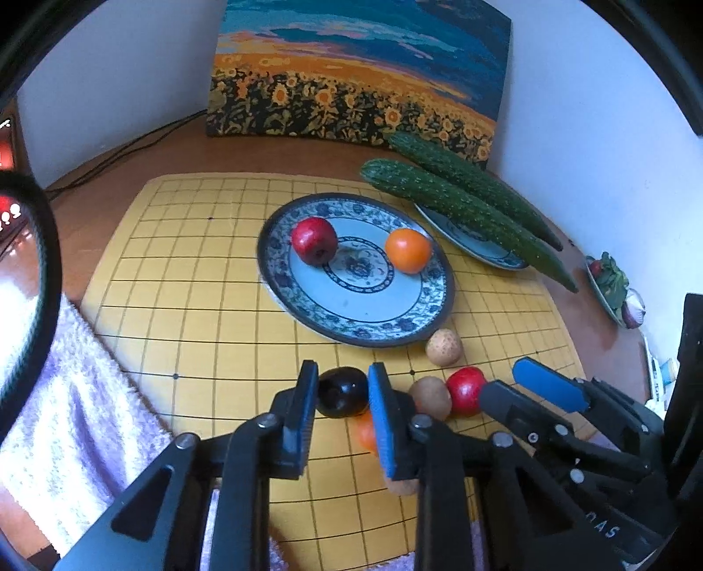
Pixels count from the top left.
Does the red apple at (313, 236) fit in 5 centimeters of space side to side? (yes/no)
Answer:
Yes.
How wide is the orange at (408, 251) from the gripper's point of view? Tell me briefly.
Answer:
Looks like 3 centimeters.
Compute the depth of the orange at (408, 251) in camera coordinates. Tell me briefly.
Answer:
18 centimeters from the camera.
